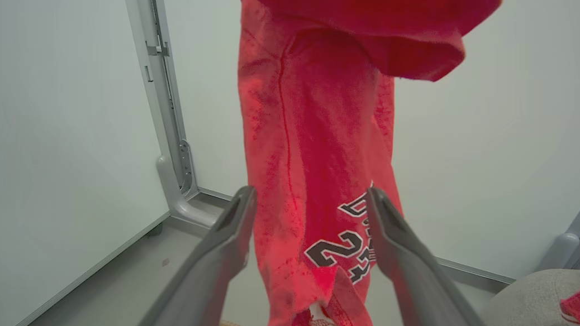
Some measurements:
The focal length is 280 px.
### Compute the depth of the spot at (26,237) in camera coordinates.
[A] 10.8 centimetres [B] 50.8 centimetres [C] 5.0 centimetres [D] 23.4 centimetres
B

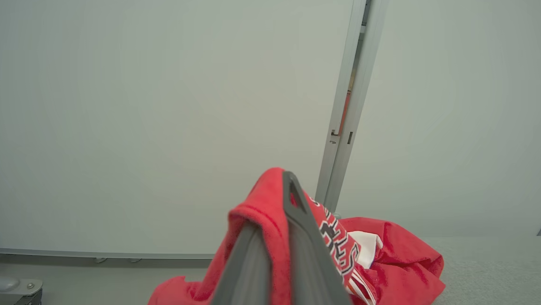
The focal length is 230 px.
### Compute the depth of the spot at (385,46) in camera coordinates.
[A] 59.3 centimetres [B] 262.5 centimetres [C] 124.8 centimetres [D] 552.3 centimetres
A

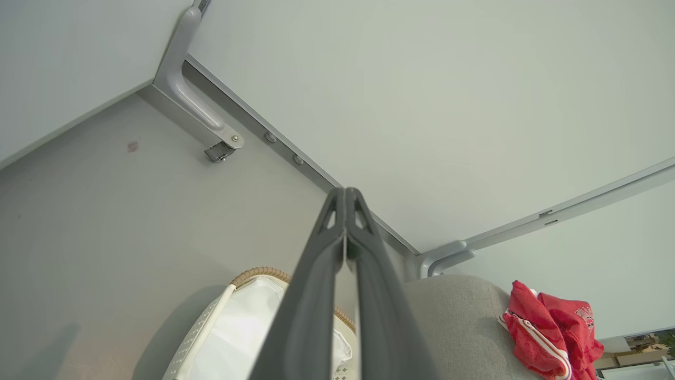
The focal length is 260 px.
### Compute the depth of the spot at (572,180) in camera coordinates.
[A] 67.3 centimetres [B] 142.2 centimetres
A

